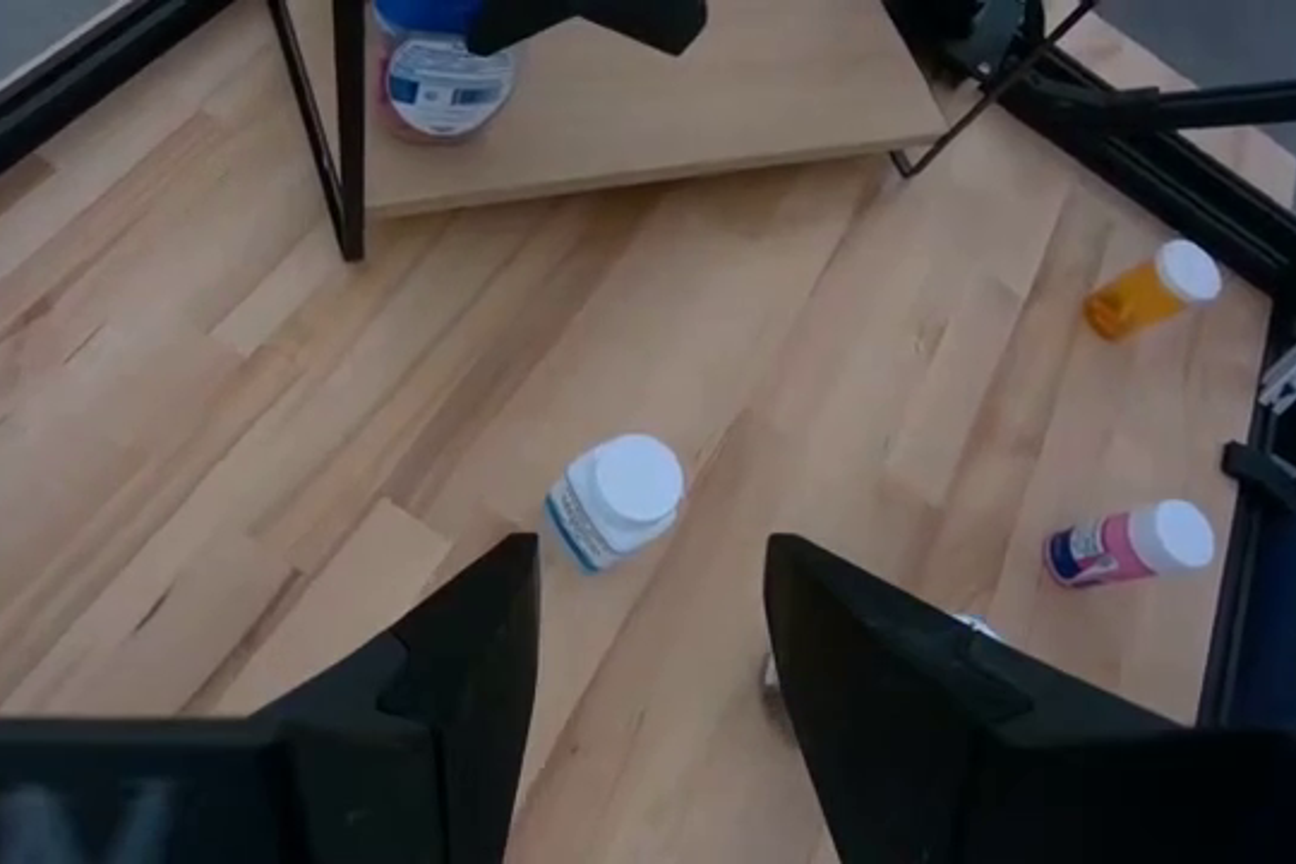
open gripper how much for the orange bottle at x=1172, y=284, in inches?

approx. 1.6 inches

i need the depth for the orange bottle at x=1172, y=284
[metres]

approx. 0.503 metres

